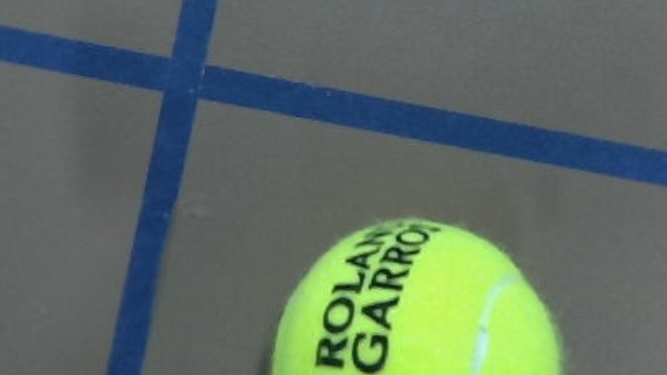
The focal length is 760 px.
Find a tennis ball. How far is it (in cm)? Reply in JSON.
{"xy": [415, 362], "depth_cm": 15.9}
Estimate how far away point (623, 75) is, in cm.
22.7
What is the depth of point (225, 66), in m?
0.224
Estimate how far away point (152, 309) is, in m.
0.222
